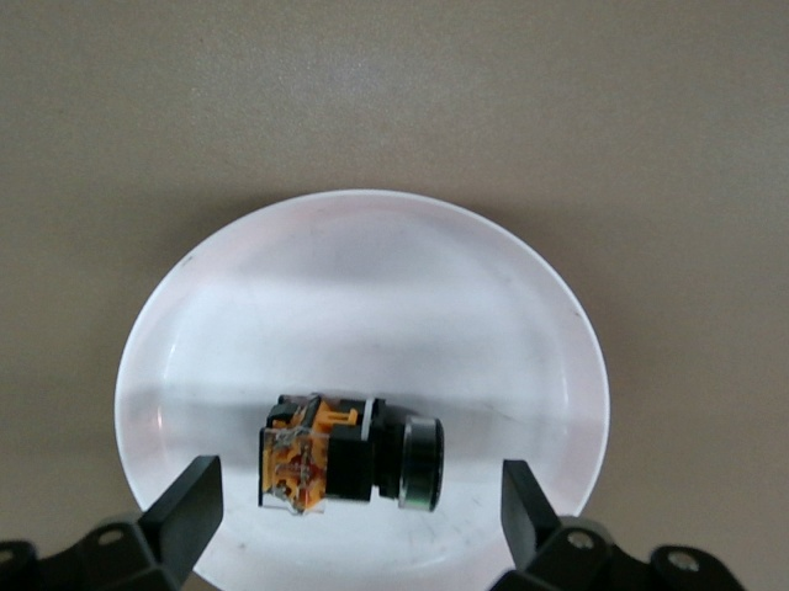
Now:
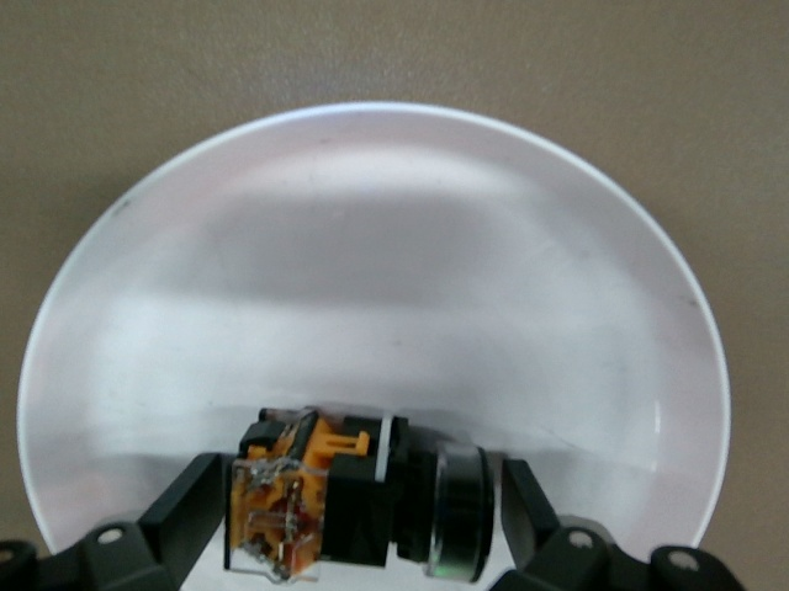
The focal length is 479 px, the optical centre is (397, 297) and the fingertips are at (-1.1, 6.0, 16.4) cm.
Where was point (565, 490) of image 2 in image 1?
[504, 448]
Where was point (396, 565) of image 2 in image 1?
[377, 501]
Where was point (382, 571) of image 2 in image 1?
[368, 505]
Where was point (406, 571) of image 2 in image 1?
[384, 505]
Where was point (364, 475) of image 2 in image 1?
[353, 437]
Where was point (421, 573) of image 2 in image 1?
[395, 506]
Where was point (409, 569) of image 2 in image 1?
[387, 503]
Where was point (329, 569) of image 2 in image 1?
[331, 504]
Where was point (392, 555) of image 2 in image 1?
[375, 494]
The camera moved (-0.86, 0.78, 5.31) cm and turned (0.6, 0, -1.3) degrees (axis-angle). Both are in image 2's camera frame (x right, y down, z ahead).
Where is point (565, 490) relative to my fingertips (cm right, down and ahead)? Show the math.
Match in image 1: (504, 448)
Lens distortion: small
Corrected for the turn = (504, 448) rotated by (-0.6, 0, 1.3) degrees = (501, 456)
Disparity in x = 501 - 565 = -64 px
Pixels from centre = 501 - 397 = 104 px
Depth = (focal length * move right - pixels from centre * move ahead) / disparity = (479 * (-0.86) - 104 * 5.31) / (-64) = (-411.94 - 552.24) / (-64) = -964.18 / (-64) = 15.1 cm
Right of the camera = (x - centre x) * depth / focal length = (565 - 397) * 15.1 / 479 = 5.3 cm
Down from the camera = (y - centre y) * depth / focal length = (490 - 297) * 15.1 / 479 = 6.1 cm
Offset = (right, down, depth) - fingertips = (5.3, 6.1, 15.1) - (-1.1, 6.0, 16.4) = (6.4, 0.1, -1.3) cm
Between the fingers? no
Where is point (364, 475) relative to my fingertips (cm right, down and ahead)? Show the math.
Match in image 1: (353, 437)
Lens distortion: small
Corrected for the turn = (353, 437) rotated by (-0.6, 0, 1.3) degrees = (350, 441)
Disparity in y = 441 - 475 = -34 px
Pixels from centre = 441 - 297 = 144 px
Depth = (focal length * move down - pixels from centre * move ahead) / disparity = (479 * 0.78 - 144 * 5.31) / (-34) = (373.62 - 764.64) / (-34) = -391.02 / (-34) = 11.5 cm
Right of the camera = (x - centre x) * depth / focal length = (364 - 397) * 11.5 / 479 = -0.8 cm
Down from the camera = (y - centre y) * depth / focal length = (475 - 297) * 11.5 / 479 = 4.3 cm
Offset = (right, down, depth) - fingertips = (-0.8, 4.3, 11.5) - (-1.1, 6.0, 16.4) = (0.3, -1.7, -4.9) cm
Between the fingers? no
